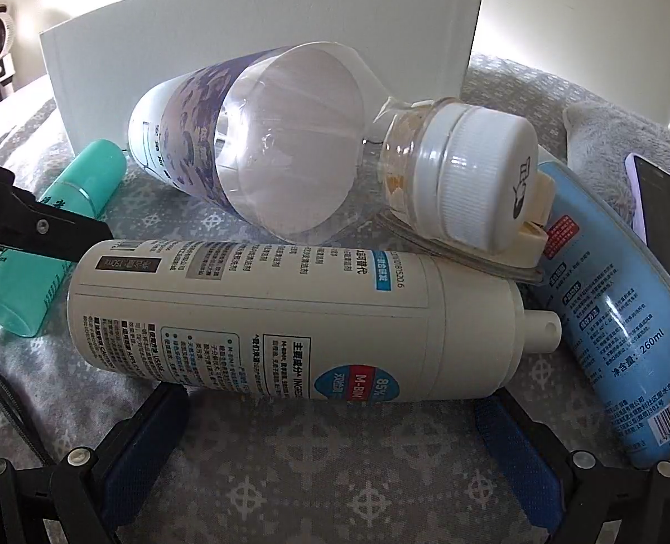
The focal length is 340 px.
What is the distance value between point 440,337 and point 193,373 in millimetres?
65

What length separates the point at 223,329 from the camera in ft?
0.265

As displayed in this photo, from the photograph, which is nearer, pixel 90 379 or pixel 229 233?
pixel 90 379

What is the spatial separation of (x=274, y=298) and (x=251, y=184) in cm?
3.4

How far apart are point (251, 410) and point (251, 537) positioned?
0.043 metres

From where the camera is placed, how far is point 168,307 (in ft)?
0.266

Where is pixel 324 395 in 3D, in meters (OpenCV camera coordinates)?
(-0.003, 0.032, 0.086)

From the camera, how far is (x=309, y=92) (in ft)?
0.284

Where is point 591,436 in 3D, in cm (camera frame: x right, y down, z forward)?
(10.4, 6.4, 9.8)

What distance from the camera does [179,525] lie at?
0.256 ft

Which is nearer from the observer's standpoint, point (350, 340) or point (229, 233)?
point (350, 340)

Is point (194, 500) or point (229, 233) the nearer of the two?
point (194, 500)

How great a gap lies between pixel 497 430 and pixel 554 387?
0.146 ft

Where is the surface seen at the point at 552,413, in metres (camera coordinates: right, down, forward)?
(0.084, 0.054, 0.106)

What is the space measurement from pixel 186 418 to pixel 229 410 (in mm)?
15

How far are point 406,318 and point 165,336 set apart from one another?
6.1cm

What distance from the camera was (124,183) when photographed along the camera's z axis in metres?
0.180

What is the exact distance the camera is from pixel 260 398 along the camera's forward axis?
0.361ft

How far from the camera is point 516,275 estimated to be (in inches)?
3.45

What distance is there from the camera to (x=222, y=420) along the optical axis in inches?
4.08

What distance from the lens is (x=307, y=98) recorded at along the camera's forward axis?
0.284ft
